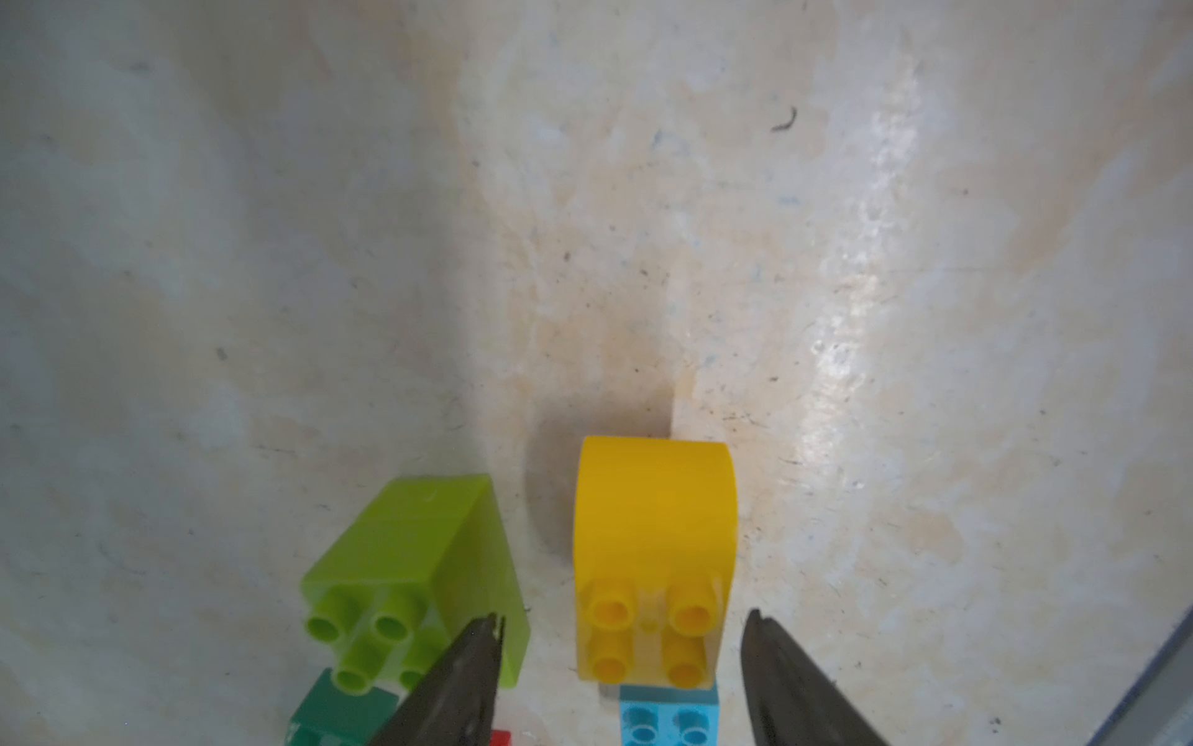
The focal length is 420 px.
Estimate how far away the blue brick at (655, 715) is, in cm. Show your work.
Actual size ~ 3.1 cm
Endpoints: (620, 716), (718, 714)
Size in the image = sqrt((718 - 620)**2 + (716 - 714)**2) = 98 px
Distance from the camera = focal length * actual size / size in the image = 420 * 3.1 / 98 = 13.3 cm
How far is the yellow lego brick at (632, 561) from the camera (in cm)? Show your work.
Actual size ~ 3.1 cm
Endpoints: (573, 558), (734, 567)
Size in the image = sqrt((734 - 573)**2 + (567 - 558)**2) = 161 px
Distance from the camera = focal length * actual size / size in the image = 420 * 3.1 / 161 = 8.1 cm
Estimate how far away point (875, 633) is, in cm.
13.5
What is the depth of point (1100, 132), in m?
0.079
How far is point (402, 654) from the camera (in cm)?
9.6
